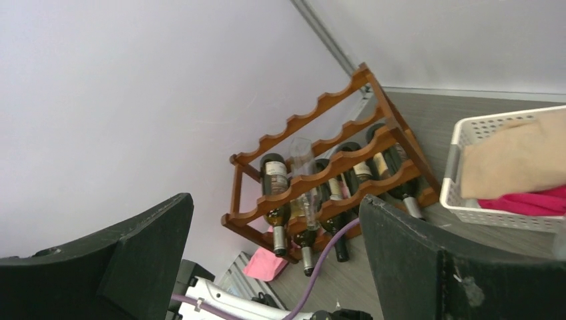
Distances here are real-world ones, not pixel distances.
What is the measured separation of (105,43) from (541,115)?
885 mm

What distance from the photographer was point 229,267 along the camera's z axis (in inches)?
38.89

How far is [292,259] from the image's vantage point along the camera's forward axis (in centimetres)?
79.3

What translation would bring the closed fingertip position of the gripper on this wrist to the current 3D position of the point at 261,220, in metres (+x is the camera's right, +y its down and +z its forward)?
(-0.057, 0.177, 0.844)

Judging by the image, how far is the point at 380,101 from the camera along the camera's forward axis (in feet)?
1.834

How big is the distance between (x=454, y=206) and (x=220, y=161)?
0.611 m

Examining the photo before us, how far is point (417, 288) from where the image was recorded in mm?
87

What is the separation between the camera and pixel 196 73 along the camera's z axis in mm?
766

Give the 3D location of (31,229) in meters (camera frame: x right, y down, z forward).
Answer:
(-0.586, 0.157, 0.676)

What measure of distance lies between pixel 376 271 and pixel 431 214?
0.582m

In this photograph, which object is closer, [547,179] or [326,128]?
[547,179]

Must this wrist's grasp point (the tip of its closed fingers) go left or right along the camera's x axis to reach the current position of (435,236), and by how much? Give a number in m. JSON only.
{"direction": "right", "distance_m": 0.050}

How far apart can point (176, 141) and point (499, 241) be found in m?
0.759

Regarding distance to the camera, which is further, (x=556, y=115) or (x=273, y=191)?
(x=273, y=191)

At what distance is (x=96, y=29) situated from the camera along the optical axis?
0.637 m

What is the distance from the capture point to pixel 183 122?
2.571ft

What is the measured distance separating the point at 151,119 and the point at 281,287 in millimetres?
571

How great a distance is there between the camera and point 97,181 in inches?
28.25

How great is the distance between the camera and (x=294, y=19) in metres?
0.863

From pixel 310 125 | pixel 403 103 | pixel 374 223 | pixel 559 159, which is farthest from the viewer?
pixel 310 125

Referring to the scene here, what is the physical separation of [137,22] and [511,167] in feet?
2.682

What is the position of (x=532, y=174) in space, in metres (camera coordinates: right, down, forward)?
(0.393, 0.017, 0.442)

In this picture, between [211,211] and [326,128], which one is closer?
[211,211]

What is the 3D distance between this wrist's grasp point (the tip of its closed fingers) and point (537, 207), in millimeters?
483

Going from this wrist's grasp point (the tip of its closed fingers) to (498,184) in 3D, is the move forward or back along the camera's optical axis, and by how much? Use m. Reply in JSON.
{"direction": "forward", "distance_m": 0.339}

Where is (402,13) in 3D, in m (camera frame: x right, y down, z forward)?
(0.290, -0.355, 0.676)

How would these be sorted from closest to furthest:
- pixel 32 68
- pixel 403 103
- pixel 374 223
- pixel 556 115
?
pixel 374 223 < pixel 556 115 < pixel 32 68 < pixel 403 103
